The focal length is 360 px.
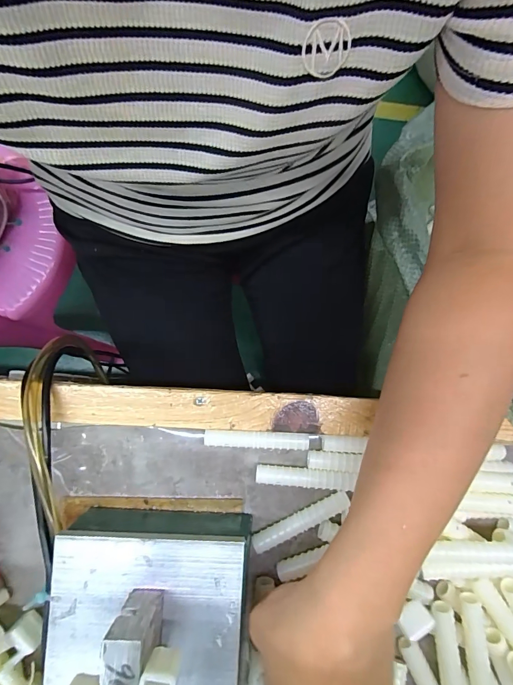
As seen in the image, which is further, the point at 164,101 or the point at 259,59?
the point at 164,101

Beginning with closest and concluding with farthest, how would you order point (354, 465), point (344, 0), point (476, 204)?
point (344, 0) < point (476, 204) < point (354, 465)

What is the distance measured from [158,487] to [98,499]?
0.161ft

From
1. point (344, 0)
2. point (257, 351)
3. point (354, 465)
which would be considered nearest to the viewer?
point (344, 0)

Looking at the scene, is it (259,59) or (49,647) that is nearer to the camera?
(259,59)

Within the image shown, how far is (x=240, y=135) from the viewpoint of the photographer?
0.235 meters

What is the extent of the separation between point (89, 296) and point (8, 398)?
69.8cm

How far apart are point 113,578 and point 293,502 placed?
133 mm

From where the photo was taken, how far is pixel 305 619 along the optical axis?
18.2 centimetres

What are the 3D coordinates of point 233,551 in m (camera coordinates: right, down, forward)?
(-0.014, 0.136, 0.231)

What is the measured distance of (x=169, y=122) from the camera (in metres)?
0.235

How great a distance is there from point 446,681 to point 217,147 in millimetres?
410

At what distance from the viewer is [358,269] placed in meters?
0.458

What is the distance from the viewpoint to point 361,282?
0.466 meters

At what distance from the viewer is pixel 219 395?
27.0 cm

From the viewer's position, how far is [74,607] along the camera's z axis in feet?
0.756

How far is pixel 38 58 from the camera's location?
0.196m

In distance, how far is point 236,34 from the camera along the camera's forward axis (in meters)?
0.192

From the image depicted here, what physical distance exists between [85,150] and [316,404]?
9.02 inches

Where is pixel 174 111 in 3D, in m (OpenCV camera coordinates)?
(-0.049, -0.139, 0.229)

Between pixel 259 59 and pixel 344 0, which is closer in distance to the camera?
pixel 344 0

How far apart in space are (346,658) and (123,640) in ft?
0.375

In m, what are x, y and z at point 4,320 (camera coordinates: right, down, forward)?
(-0.356, -0.030, 0.532)
